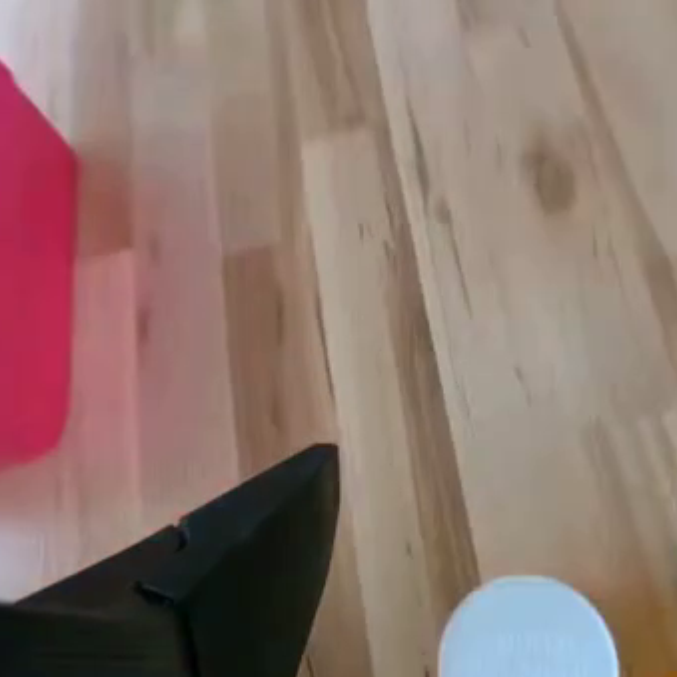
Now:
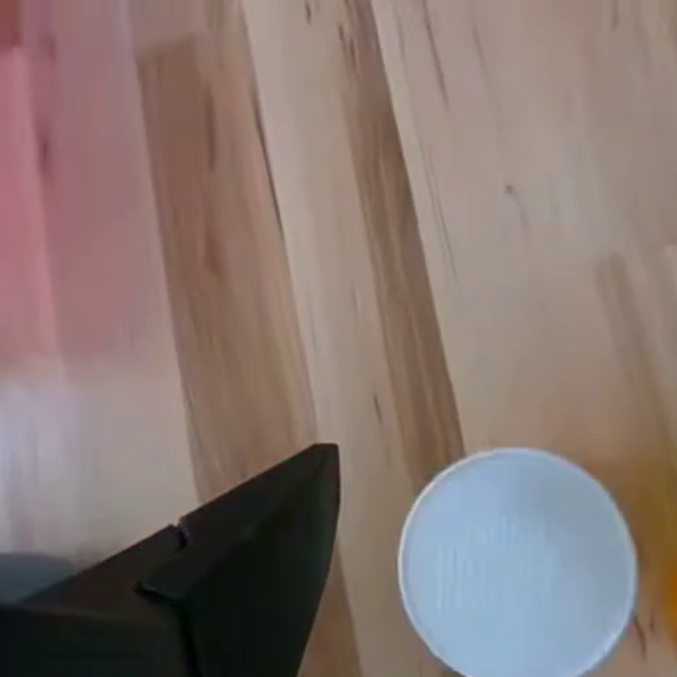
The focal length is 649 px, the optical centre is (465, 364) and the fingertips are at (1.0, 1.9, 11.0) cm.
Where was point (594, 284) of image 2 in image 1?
[582, 445]
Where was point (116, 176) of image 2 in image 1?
[200, 350]
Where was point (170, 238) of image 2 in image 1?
[241, 400]
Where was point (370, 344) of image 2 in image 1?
[404, 494]
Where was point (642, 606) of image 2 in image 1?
out of view
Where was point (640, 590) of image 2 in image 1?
out of view
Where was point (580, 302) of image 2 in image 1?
[571, 459]
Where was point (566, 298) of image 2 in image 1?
[560, 456]
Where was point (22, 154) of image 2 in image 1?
[125, 331]
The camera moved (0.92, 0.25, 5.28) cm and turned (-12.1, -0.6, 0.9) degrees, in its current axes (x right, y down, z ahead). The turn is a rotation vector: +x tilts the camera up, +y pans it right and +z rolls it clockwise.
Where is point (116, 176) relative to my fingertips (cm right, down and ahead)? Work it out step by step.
Same point in image 1: (200, 350)
Lens distortion: small
Without the rotation = (200, 350) rotated by (12.1, 0.6, -0.9) degrees = (200, 215)
Shift in x = 200 − 116 = 84 px
Pixels from centre = 200 − 465 = -265 px
Depth = (focal length × move right − pixels from centre × move ahead) ÷ shift = (649 × 0.92 − (-265) × 5.28) ÷ 84 = (597.08 − (-1399.2)) ÷ 84 = 1996.28 ÷ 84 = 23.8 cm
Right of the camera = (x − centre x) × depth ÷ focal length = (116 − 465) × 23.8 ÷ 649 = -12.8 cm
Down from the camera = (y − centre y) × depth ÷ focal length = (176 − 364) × 23.8 ÷ 649 = -6.9 cm
Offset = (right, down, depth) − fingertips = (-12.8, -6.9, 23.8) − (1.0, 1.9, 11.0) = (-13.8, -8.8, 12.8) cm
Is that point where the fingertips would close? no
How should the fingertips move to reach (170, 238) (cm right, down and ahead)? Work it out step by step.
Same point in image 1: (241, 400)
Lens distortion: small
Without the rotation = (241, 400) rotated by (12.1, 0.6, -0.9) degrees = (246, 266)
Shift in x = 246 − 170 = 76 px
Pixels from centre = 246 − 465 = -219 px
Depth = (focal length × move right − pixels from centre × move ahead) ÷ shift = (649 × 0.92 − (-219) × 5.28) ÷ 76 = (597.08 − (-1156.32)) ÷ 76 = 1753.4 ÷ 76 = 23.1 cm
Right of the camera = (x − centre x) × depth ÷ focal length = (170 − 465) × 23.1 ÷ 649 = -10.5 cm
Down from the camera = (y − centre y) × depth ÷ focal length = (238 − 364) × 23.1 ÷ 649 = -4.5 cm
Offset = (right, down, depth) − fingertips = (-10.5, -4.5, 23.1) − (1.0, 1.9, 11.0) = (-11.5, -6.4, 12.1) cm
Is that point where the fingertips would close? no
